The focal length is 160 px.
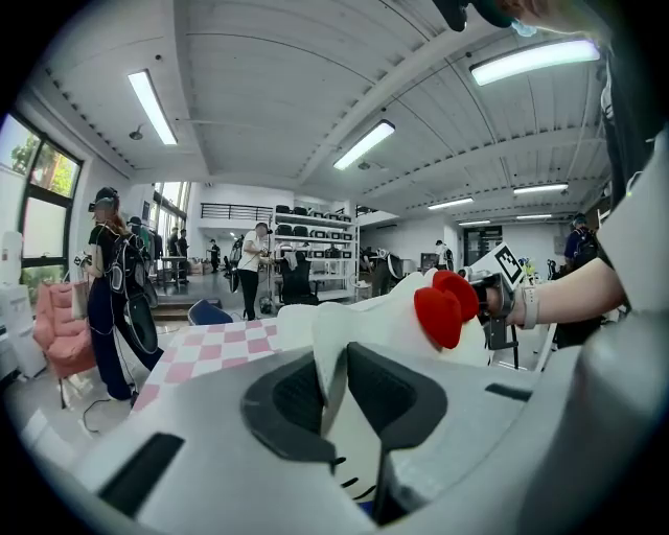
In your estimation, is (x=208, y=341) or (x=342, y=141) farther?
(x=342, y=141)

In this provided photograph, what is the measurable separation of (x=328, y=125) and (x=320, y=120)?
0.150m

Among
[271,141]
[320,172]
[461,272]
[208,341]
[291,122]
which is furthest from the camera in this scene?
[320,172]

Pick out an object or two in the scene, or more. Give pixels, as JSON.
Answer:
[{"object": "backpack", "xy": [393, 312]}]

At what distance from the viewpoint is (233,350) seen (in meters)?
0.382

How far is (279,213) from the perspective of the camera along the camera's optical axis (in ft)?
9.256

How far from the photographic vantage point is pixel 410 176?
119.67 inches

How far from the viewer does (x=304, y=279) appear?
2.648 meters

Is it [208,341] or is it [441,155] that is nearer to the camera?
[208,341]

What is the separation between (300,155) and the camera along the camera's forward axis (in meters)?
2.531

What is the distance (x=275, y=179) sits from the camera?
318.9 centimetres

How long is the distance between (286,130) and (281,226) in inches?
65.43

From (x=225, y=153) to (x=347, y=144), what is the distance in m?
2.176

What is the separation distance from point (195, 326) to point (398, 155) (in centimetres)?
343.1

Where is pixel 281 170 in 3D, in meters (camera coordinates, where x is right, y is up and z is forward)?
(-1.192, 2.085, 3.049)

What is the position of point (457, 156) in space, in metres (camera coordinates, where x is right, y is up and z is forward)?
(2.148, 1.957, 2.058)

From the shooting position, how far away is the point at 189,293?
3122 millimetres

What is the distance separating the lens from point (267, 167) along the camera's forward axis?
2.855m
